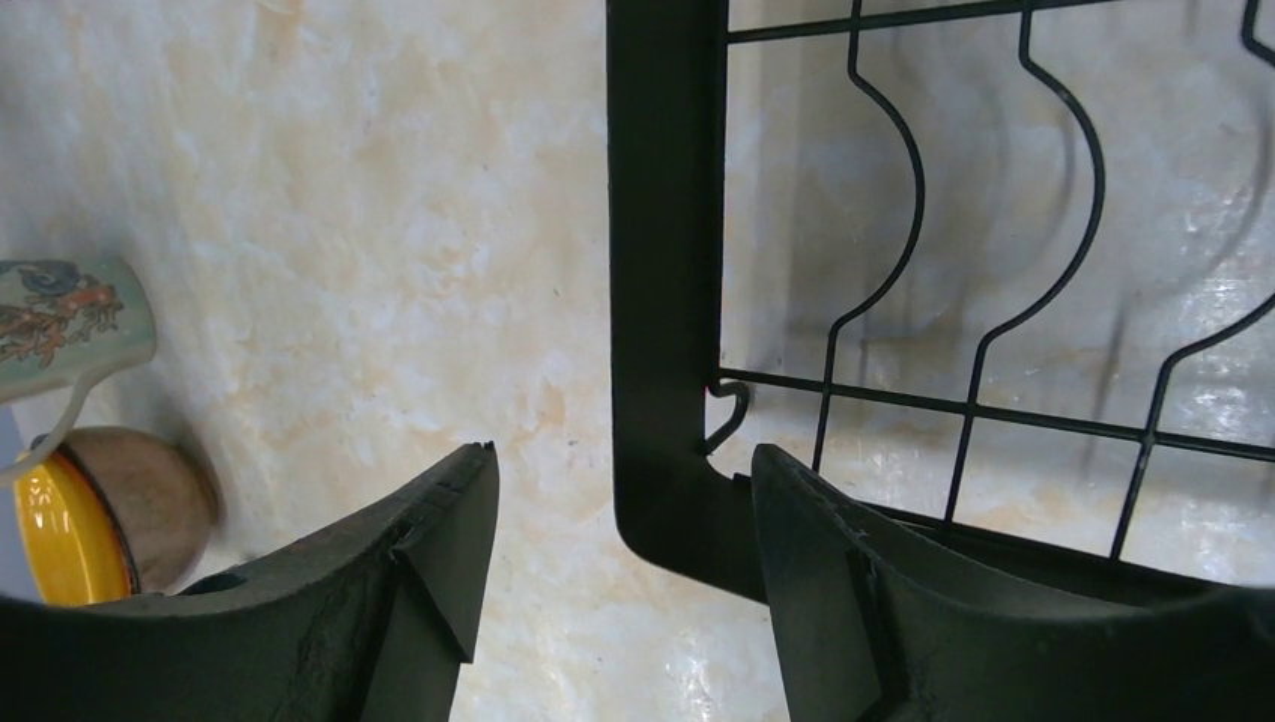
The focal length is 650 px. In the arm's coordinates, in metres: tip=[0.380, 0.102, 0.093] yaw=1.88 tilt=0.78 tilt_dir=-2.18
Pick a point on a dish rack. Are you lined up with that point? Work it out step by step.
Dish rack: pixel (714, 525)
Going straight down, the gripper lands at: (645, 439)
Error right in the image ≈ 0.016 m
Error up in the image ≈ -0.022 m
Image right, in the arm's axes = (cos(yaw), sin(yaw)) = (cos(1.88), sin(1.88)) = (-0.304, 0.953)
Image up, in the arm's axes = (-sin(yaw), cos(yaw)) = (-0.953, -0.304)
Move = error right · image right + error up · image up = 0.016 · (-0.304, 0.953) + (-0.022) · (-0.953, -0.304) = (0.016, 0.022) m
Goal = tip + move = (0.380, 0.102) + (0.016, 0.022) = (0.396, 0.124) m
Length of the move = √(0.016² + 0.022²) = 0.027 m
Lined up (within 0.02 m)? 0.027 ≥ 0.02, so no
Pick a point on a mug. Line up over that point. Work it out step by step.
Mug: pixel (77, 322)
Going straight down, the gripper lands at: (645, 439)
Error right in the image ≈ -0.401 m
Error up in the image ≈ -0.021 m, after correcting for the viewing angle (in raw pixels, the point is above the landing spot)
Image right, in the arm's axes = (cos(yaw), sin(yaw)) = (cos(1.88), sin(1.88)) = (-0.304, 0.953)
Image up, in the arm's axes = (-sin(yaw), cos(yaw)) = (-0.953, -0.304)
Move = error right · image right + error up · image up = -0.401 · (-0.304, 0.953) + (-0.021) · (-0.953, -0.304) = (0.142, -0.376) m
Goal = tip + move = (0.380, 0.102) + (0.142, -0.376) = (0.522, -0.274) m
Length of the move = √(0.142² + (-0.376)²) = 0.402 m
Already lined up (within 0.02 m)? 0.402 ≥ 0.02, so no
